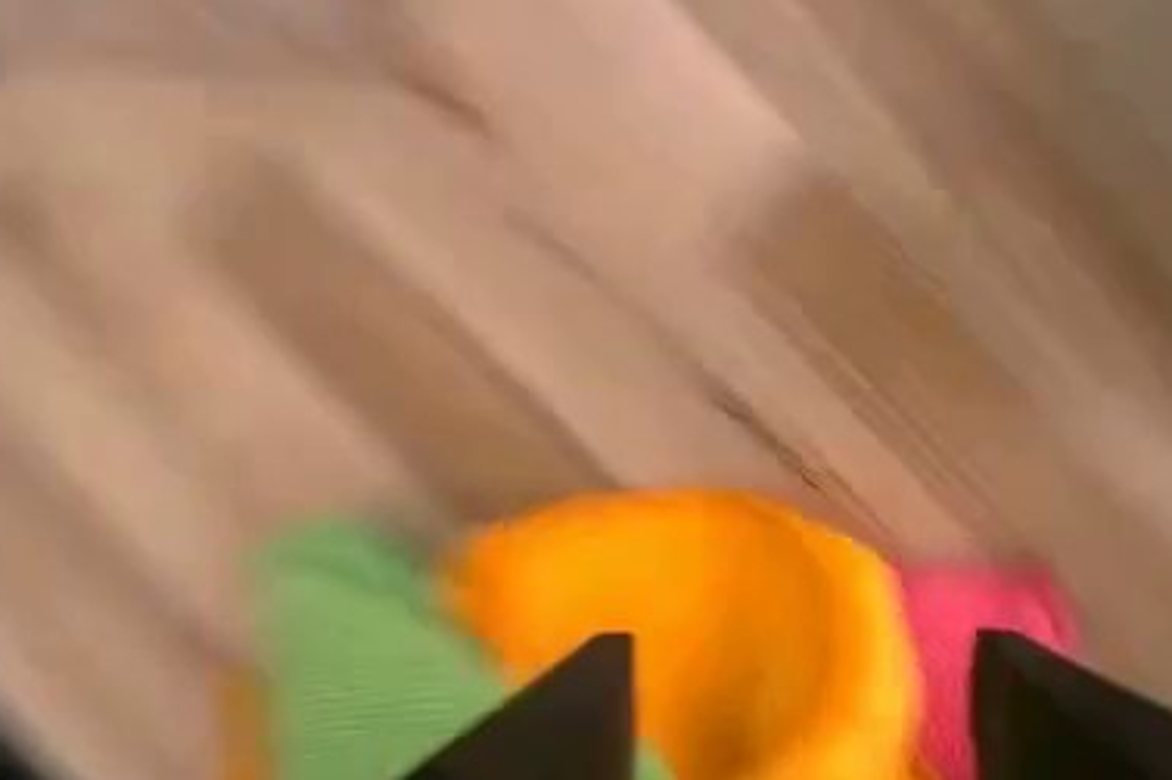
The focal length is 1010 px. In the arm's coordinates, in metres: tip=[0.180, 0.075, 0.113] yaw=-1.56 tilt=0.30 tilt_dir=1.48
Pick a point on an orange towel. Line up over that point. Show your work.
Orange towel: pixel (735, 657)
Where the gripper would land: (931, 414)
Error right in the picture ≈ -0.039 m
Error up in the picture ≈ -0.055 m
Picture right, in the arm's axes = (cos(yaw), sin(yaw)) = (cos(-1.56), sin(-1.56)) = (0.011, -1.000)
Picture up, in the arm's axes = (-sin(yaw), cos(yaw)) = (1.000, 0.011)
Move = error right × picture right + error up × picture up = -0.039 × (0.011, -1.000) + (-0.055) × (1.000, 0.011) = (-0.055, 0.038) m
New position = tip + move = (0.180, 0.075) + (-0.055, 0.038) = (0.125, 0.113) m
Distance to move = √((-0.055)² + 0.038²) = 0.067 m
Lined up before moving (within 0.02 m)? 0.067 ≥ 0.02, so no
